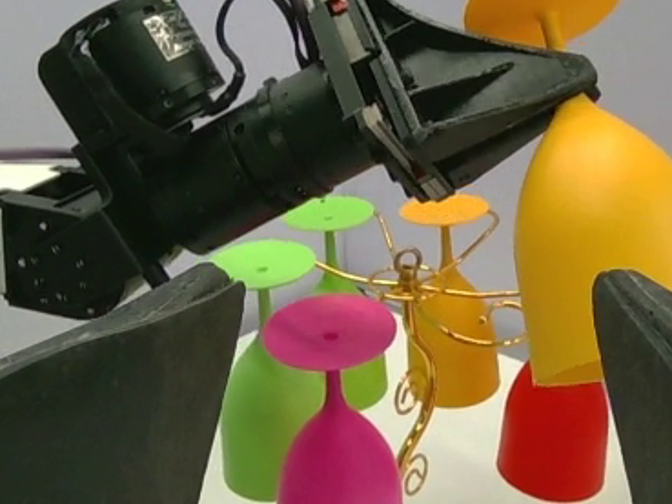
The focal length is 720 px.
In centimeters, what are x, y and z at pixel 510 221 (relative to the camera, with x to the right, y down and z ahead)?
(24.8, -4.3, 99.5)

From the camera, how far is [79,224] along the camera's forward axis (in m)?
0.345

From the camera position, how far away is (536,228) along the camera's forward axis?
259mm

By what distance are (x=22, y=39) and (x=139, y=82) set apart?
1.965 ft

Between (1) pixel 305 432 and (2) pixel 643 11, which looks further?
(2) pixel 643 11

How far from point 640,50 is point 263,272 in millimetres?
538

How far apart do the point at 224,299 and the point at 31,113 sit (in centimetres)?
81.4

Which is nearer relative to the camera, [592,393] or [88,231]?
[88,231]

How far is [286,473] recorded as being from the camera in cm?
45.1

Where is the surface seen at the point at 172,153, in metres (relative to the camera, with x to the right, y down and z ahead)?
(-0.074, -0.046, 0.337)

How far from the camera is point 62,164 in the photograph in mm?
391

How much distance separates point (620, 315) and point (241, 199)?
0.785 ft

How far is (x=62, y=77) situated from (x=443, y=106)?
0.170m

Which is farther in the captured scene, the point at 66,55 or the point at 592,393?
the point at 592,393

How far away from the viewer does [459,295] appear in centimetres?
55.5

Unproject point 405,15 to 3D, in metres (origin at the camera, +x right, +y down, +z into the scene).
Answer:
(0.031, -0.107, 0.315)

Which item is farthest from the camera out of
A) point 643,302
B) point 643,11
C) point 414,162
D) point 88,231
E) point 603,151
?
point 643,11

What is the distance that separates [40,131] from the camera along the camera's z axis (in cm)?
87.4

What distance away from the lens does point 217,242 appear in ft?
1.183

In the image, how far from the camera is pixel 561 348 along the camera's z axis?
9.52 inches

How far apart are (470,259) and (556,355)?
33.20 inches

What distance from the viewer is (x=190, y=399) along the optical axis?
11.9 cm

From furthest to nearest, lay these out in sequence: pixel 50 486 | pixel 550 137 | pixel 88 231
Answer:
pixel 88 231, pixel 550 137, pixel 50 486
